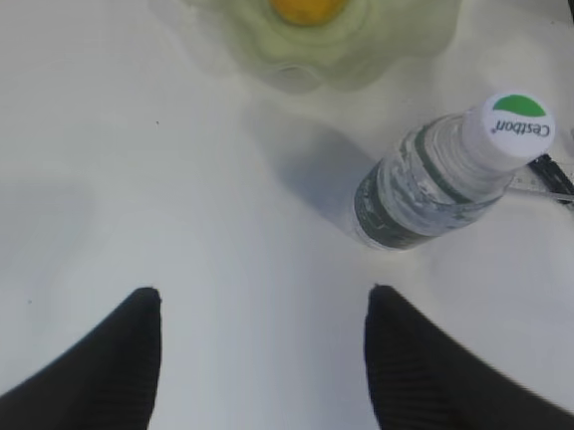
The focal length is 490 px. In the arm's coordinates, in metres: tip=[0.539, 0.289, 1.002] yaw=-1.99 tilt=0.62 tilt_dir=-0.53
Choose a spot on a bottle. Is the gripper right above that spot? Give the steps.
Bottle: at (452, 166)
Where the gripper would land: (233, 319)
Offset right in the picture ≈ 0.095 m
Offset up in the picture ≈ 0.070 m
Picture right, in the arm's axes = (cos(yaw), sin(yaw)) = (cos(-1.99), sin(-1.99)) = (-0.407, -0.913)
Picture up, in the arm's axes = (-sin(yaw), cos(yaw)) = (0.913, -0.407)
Move = offset right × picture right + offset up × picture up = 0.095 × (-0.407, -0.913) + 0.070 × (0.913, -0.407) = (0.025, -0.115) m
New position = tip + move = (0.539, 0.289) + (0.025, -0.115) = (0.564, 0.174) m
Distance to move = √(0.025² + (-0.115)²) = 0.118 m
Lined up (within 0.02 m)? 0.118 ≥ 0.02, so no
